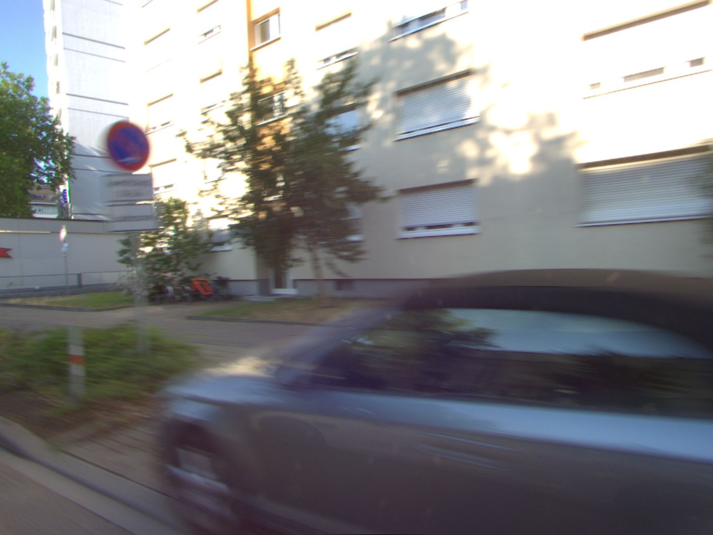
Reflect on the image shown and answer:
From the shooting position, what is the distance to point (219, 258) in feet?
59.8

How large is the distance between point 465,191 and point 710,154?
18.1 feet

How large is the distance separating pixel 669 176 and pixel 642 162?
1.94 feet

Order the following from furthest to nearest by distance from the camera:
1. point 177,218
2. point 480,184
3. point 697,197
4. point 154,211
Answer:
point 177,218
point 480,184
point 697,197
point 154,211

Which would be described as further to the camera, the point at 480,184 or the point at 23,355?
the point at 480,184

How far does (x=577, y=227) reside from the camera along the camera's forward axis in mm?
9864

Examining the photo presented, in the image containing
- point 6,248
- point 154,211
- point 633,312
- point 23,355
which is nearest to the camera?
point 633,312

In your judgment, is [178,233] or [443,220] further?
[178,233]

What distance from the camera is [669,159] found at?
8.94 meters

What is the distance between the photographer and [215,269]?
725 inches

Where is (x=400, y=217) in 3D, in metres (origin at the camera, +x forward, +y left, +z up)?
(12.99, -1.31, 1.42)

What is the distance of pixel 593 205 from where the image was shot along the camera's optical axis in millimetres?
9846

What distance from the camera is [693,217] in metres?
8.71

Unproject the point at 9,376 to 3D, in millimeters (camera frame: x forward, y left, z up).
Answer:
(5916, 4549, -1376)

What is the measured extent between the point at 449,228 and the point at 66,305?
13.9 metres

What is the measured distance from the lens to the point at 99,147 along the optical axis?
5.23 m

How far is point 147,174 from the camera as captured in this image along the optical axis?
5.69m

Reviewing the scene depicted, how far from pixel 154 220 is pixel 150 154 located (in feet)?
2.43

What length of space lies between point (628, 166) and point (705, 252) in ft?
7.54

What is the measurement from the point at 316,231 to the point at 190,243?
9086mm

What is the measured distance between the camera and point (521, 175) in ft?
34.8

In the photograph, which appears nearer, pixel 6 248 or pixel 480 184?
pixel 480 184

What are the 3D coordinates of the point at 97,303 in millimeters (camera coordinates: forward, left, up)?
(15944, 9185, -1245)
